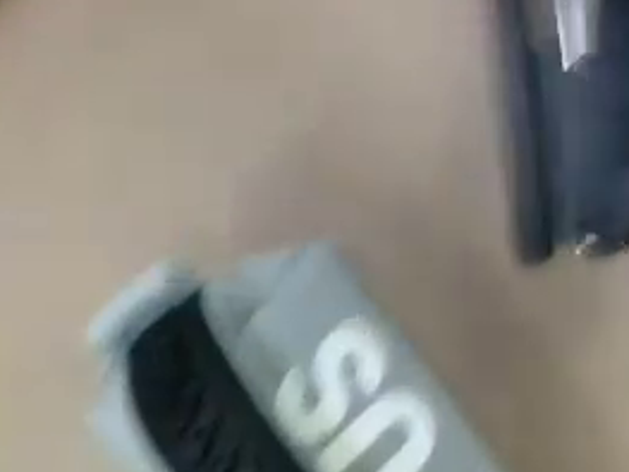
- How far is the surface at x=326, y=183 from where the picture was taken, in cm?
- Estimated at 27.0 cm.
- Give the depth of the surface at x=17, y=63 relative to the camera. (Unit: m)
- About 0.289 m from the camera.
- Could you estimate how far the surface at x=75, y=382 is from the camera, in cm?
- Approximately 29.0 cm.
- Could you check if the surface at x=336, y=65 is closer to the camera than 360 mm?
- yes
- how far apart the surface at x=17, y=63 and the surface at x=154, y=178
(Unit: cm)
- roughly 6.6 cm
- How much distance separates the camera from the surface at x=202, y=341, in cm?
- It's roughly 21.2 cm from the lens.
